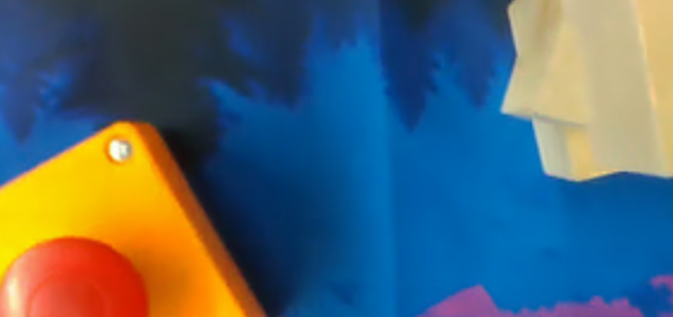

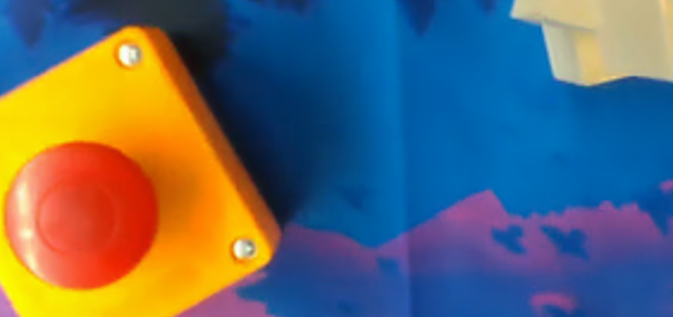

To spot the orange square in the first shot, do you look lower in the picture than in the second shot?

yes

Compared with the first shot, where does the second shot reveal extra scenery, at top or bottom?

bottom

